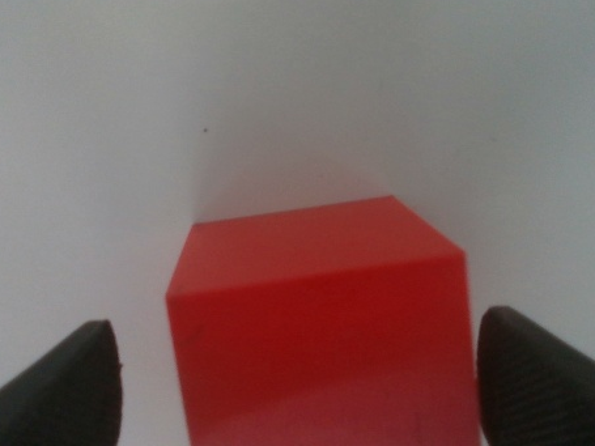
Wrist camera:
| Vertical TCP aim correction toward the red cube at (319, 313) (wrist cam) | Up. |
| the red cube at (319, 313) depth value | 0.10 m. |
